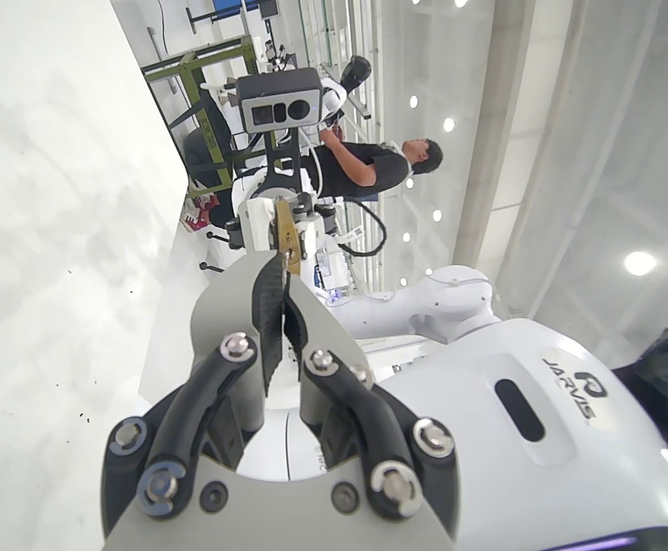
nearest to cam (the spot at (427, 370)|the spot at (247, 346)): The spot at (247, 346)
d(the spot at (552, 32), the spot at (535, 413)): 3.850 metres
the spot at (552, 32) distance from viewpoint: 2.870 metres
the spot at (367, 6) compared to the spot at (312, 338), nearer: The spot at (312, 338)
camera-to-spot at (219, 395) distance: 0.076 metres
